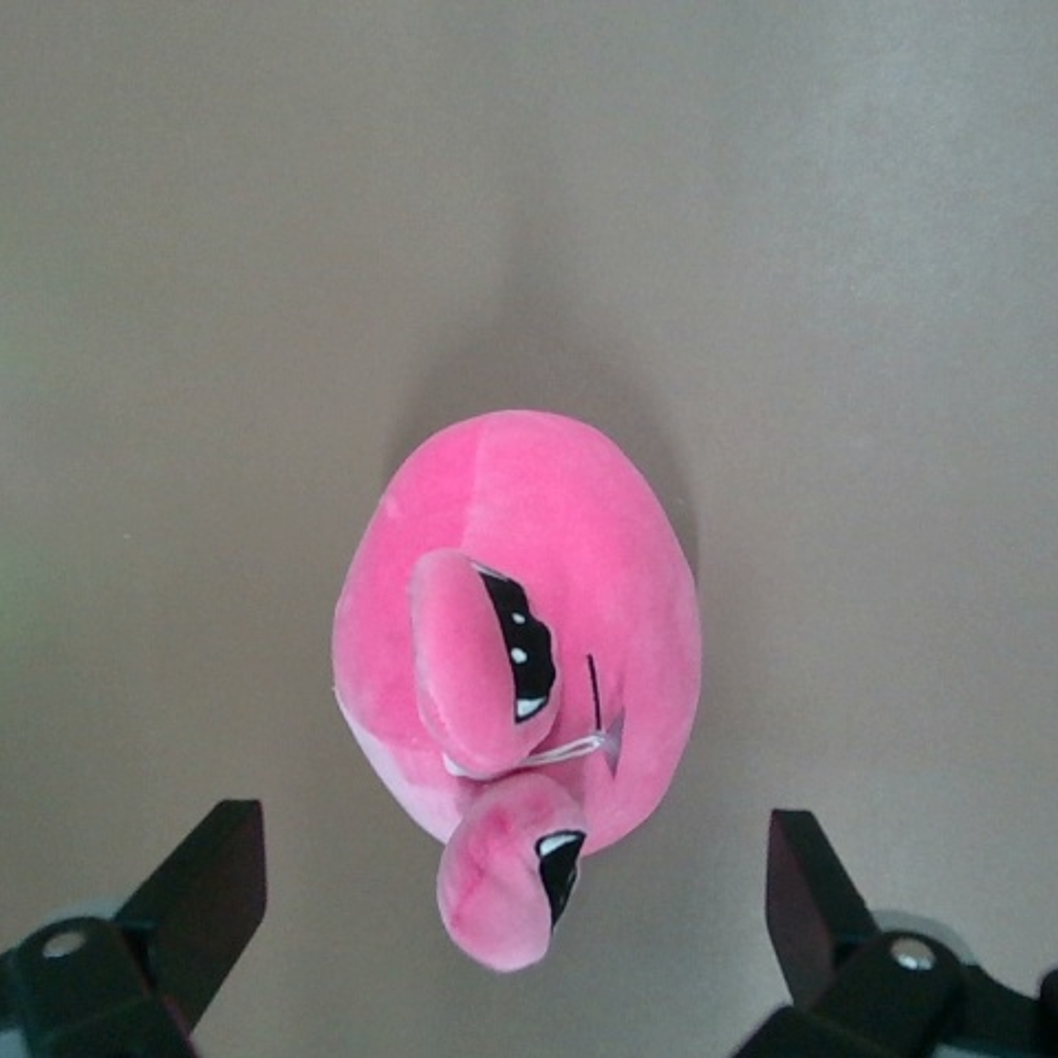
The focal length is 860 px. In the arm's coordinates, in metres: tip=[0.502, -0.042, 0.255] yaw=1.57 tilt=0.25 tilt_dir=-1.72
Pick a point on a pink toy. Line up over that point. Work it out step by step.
Pink toy: pixel (514, 684)
Going straight down, the gripper lands at: (641, 689)
Error right in the picture ≈ -0.023 m
Error up in the picture ≈ 0.017 m
Picture right, in the arm's axes = (cos(yaw), sin(yaw)) = (cos(1.57), sin(1.57)) = (0.001, 1.000)
Picture up, in the arm's axes = (-sin(yaw), cos(yaw)) = (-1.000, 0.001)
Move = error right × picture right + error up × picture up = -0.023 × (0.001, 1.000) + 0.017 × (-1.000, 0.001) = (-0.017, -0.023) m
New position = tip + move = (0.502, -0.042) + (-0.017, -0.023) = (0.485, -0.065) m
Length of the move = √((-0.017)² + (-0.023)²) = 0.029 m
Already lined up (within 0.02 m)? 0.029 ≥ 0.02, so no
